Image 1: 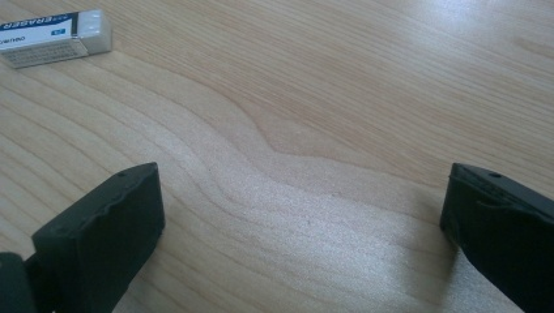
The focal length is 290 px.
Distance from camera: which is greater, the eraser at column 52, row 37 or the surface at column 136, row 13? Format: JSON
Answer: {"value": "surface at column 136, row 13"}
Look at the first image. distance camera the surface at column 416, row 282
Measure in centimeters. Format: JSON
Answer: {"value_cm": 8.9}
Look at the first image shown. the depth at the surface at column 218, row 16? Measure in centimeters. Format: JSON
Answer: {"value_cm": 14.4}
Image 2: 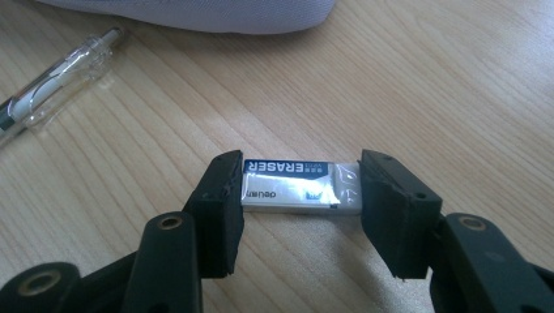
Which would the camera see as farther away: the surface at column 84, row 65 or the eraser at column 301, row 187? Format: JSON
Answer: {"value": "surface at column 84, row 65"}
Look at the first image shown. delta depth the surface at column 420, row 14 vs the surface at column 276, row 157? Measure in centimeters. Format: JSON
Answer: {"value_cm": 3.6}
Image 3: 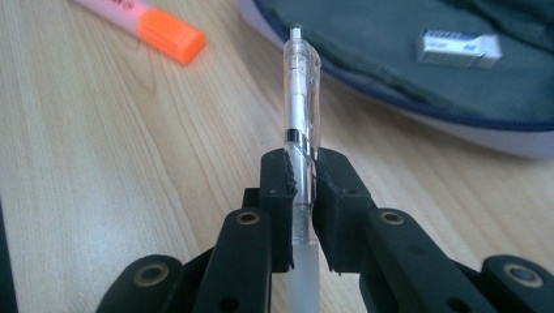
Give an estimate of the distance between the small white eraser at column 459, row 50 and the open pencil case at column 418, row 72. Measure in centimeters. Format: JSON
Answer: {"value_cm": 2.5}
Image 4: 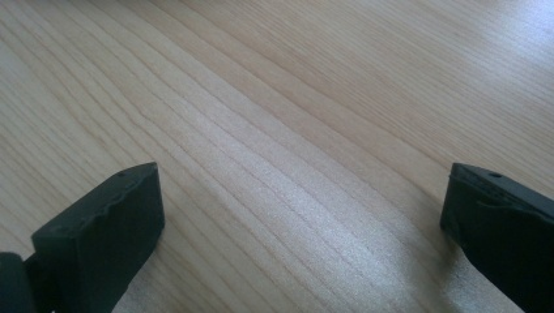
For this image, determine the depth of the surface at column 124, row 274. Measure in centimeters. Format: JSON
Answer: {"value_cm": 6.7}
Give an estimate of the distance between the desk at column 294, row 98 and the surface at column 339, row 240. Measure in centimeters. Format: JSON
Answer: {"value_cm": 6.0}
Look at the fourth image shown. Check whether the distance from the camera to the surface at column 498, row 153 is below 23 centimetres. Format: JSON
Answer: {"value": true}
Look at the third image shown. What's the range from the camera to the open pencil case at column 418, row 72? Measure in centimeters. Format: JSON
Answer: {"value_cm": 16.8}
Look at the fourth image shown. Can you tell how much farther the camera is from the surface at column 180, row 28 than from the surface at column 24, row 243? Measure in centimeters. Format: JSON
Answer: {"value_cm": 4.6}
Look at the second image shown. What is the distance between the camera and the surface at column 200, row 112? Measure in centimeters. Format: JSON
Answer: {"value_cm": 12.7}
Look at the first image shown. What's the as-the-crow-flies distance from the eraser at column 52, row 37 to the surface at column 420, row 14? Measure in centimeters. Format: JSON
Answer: {"value_cm": 17.3}
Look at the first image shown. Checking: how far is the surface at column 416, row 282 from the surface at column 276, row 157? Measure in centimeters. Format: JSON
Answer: {"value_cm": 6.3}
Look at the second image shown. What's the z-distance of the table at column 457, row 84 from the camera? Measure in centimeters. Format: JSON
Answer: {"value_cm": 13.3}
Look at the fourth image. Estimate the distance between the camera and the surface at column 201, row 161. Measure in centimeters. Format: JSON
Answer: {"value_cm": 10.7}
